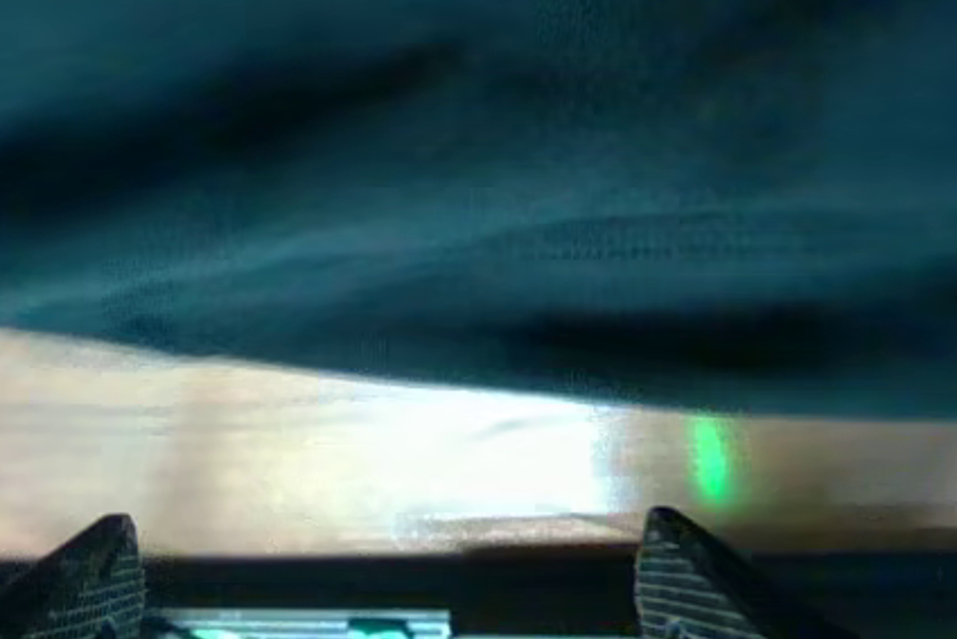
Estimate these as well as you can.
### In end-effector terms, how much left/right and up/down until the tool tip points at the dark cloth located at [653, 150]? (in centimetres)
That's 4.0 centimeters to the right and 4.6 centimeters up.

### Robot, how far forward along the approach axis is the dark cloth located at [653, 150] from your fingertips? (in centimetres)
Roughly 3.8 centimeters ahead of the tips.

